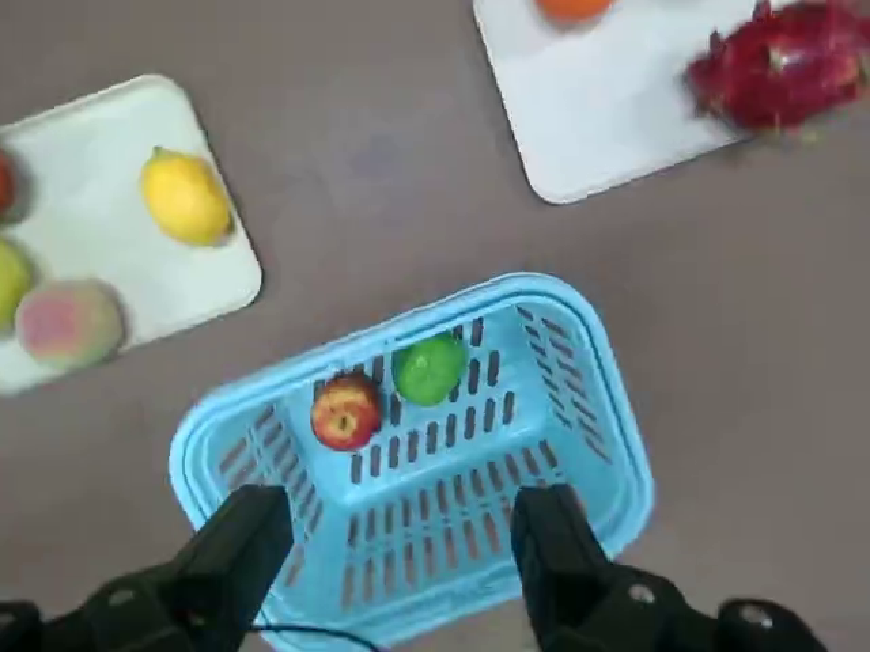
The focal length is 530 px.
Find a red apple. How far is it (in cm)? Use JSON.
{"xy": [345, 413], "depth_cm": 48.7}
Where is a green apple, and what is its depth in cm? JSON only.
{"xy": [428, 370], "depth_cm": 47.2}
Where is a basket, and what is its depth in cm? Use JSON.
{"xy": [619, 409], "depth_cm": 37.6}
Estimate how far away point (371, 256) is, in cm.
51.6
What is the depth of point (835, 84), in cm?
42.1
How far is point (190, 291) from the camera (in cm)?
51.0
